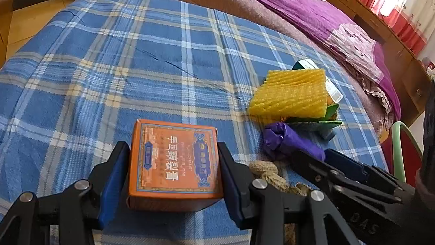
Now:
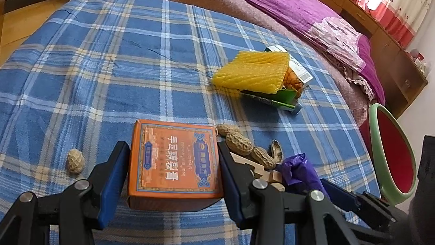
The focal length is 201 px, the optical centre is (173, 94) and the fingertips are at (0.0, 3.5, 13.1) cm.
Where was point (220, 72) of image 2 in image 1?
[257, 98]
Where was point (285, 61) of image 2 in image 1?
[323, 79]
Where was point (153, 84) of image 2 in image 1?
[174, 109]
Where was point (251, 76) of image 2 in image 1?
[295, 100]
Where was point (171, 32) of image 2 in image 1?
[192, 41]
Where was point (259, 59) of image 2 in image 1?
[295, 78]
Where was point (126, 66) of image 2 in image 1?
[141, 84]
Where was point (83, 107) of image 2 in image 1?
[86, 140]
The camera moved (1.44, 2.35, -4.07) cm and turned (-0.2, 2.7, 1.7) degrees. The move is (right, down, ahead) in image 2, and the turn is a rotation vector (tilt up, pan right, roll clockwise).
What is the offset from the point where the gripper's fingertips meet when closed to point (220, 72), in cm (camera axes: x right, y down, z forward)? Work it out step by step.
Match in image 1: (257, 98)
Lens distortion: too large to triangulate
Estimated depth ≈ 23.1 cm
Right of the camera = (x − centre x) × depth ÷ focal length = (220 − 173) × 23.1 ÷ 201 = 5.4 cm
Down from the camera = (y − centre y) × depth ÷ focal length = (72 − 94) × 23.1 ÷ 201 = -2.5 cm
From the fingertips = (right, down, depth) − fingertips = (5.4, -2.5, 23.1) − (0.0, 3.5, 13.1) = (5.4, -6.0, 10.0) cm
Between the fingers? no
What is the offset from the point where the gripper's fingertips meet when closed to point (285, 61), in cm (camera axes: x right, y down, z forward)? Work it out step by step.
Match in image 1: (323, 79)
Lens distortion: too large to triangulate
Estimated depth ≈ 22.0 cm
Right of the camera ≈ 13.9 cm
Down from the camera ≈ -4.1 cm
From the fingertips = (right, down, depth) − fingertips = (13.9, -4.1, 22.0) − (0.0, 3.5, 13.1) = (13.9, -7.6, 8.9) cm
Between the fingers? no
